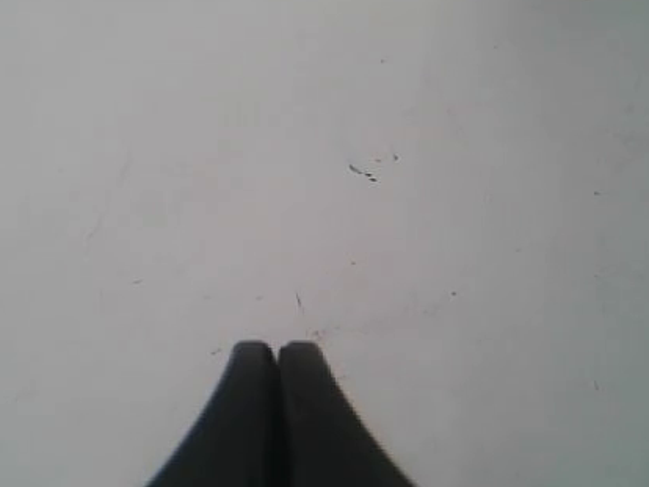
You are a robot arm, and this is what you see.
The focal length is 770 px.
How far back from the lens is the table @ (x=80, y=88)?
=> About 372 mm
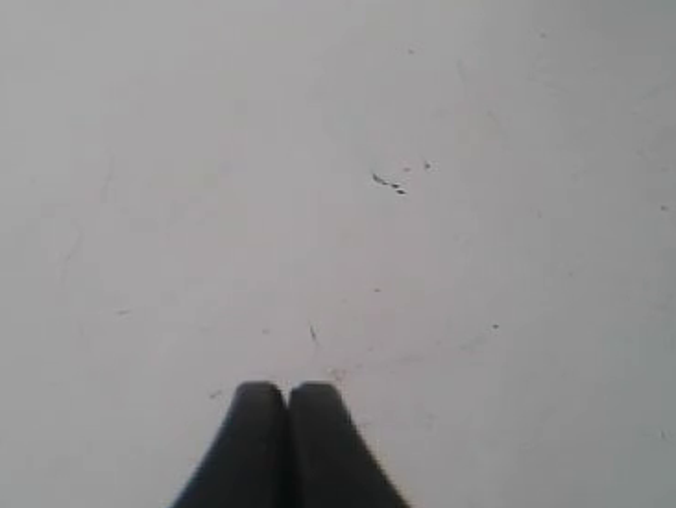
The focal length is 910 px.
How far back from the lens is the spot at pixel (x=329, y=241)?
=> About 308 mm
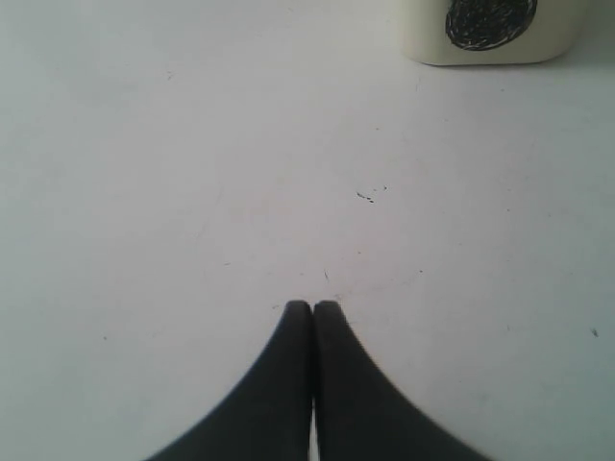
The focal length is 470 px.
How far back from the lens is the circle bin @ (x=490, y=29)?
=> About 383 mm
